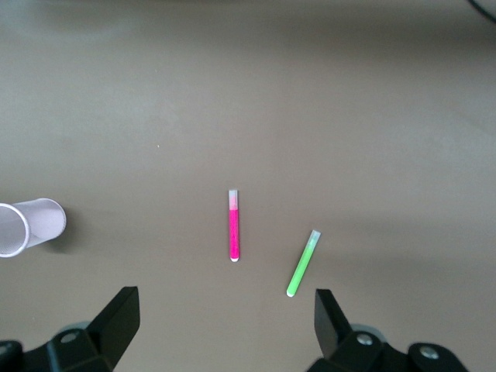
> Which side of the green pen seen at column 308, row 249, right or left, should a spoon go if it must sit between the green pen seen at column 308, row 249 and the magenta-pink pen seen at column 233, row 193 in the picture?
Left
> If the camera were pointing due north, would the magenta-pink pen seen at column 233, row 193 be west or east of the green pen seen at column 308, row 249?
West
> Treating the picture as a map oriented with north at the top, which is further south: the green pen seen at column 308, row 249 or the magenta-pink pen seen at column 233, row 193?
The green pen
